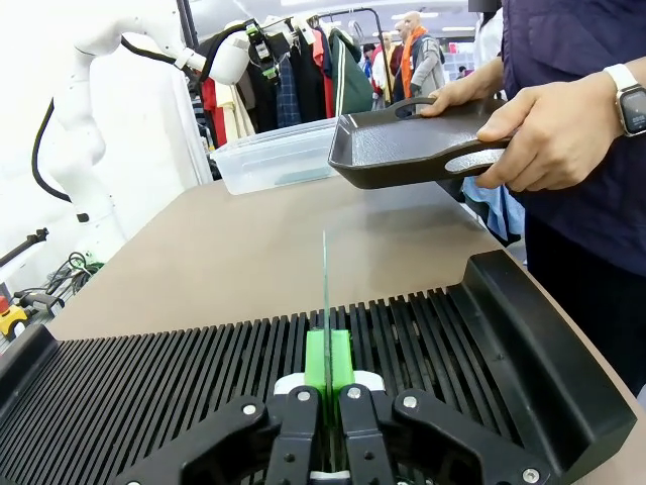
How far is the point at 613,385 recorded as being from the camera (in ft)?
0.423

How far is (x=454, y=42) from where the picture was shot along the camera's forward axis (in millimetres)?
7467

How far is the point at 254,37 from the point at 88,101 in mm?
499

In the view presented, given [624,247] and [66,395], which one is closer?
[66,395]

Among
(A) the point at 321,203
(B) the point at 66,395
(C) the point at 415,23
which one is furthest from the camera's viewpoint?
(C) the point at 415,23

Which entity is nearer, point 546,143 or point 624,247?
point 546,143

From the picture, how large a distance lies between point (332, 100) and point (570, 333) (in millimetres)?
1789

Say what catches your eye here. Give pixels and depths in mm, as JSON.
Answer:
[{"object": "rack", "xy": [486, 334], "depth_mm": 224}]

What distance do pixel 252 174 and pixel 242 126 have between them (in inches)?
50.87

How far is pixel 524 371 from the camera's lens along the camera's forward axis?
17.6 centimetres

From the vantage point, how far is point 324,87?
5.772 ft

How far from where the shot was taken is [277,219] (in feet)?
1.899

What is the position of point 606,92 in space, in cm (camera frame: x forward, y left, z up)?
(21.4, -23.4, 13.1)

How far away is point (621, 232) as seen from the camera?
29.4cm

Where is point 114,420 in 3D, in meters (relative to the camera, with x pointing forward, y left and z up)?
(0.208, 0.148, -0.120)

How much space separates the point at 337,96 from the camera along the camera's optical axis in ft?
5.608

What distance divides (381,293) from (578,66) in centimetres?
31.8

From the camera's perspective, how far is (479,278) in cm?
25.0
